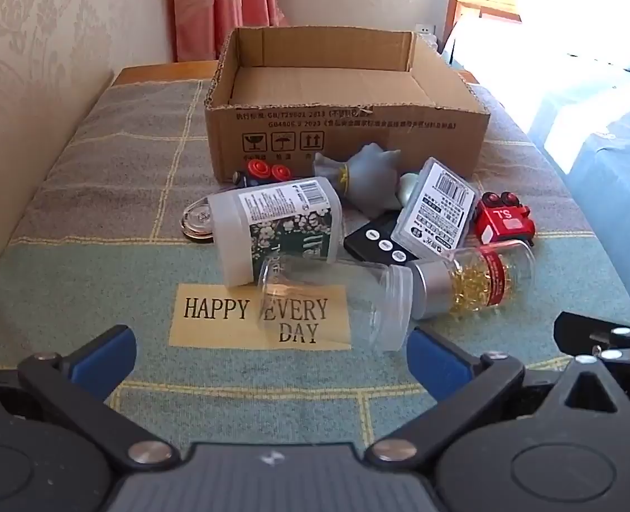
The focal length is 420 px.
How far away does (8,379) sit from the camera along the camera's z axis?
0.241ft

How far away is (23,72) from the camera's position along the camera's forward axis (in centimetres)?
29.8

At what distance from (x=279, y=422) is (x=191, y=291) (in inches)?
4.51

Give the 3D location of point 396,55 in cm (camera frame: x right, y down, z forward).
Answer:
(11.8, -27.2, 51.9)

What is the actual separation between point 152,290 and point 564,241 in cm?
36.1

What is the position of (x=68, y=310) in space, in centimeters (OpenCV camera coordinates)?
(-17.6, 4.2, 26.1)

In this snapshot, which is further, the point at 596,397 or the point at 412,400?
the point at 412,400

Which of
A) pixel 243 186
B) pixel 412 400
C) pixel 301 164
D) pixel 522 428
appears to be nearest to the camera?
pixel 522 428

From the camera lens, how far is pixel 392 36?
0.498 meters

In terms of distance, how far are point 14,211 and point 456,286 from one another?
14.75 inches

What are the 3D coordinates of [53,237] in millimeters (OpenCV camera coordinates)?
(-223, -13, 306)

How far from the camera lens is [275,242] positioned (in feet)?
0.868

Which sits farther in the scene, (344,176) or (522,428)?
(344,176)

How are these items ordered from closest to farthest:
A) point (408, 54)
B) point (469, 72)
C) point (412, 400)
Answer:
point (412, 400), point (408, 54), point (469, 72)

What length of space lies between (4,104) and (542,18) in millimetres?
1569

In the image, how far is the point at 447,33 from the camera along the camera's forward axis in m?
1.323

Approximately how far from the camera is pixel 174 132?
16.44 inches

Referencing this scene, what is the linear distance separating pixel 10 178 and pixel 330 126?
0.292 metres

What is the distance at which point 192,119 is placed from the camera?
1.435ft

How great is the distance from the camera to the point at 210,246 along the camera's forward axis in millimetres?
315

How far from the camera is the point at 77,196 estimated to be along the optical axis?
13.02 inches

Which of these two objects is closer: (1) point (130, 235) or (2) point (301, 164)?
(1) point (130, 235)

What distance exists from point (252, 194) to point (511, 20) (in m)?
1.450
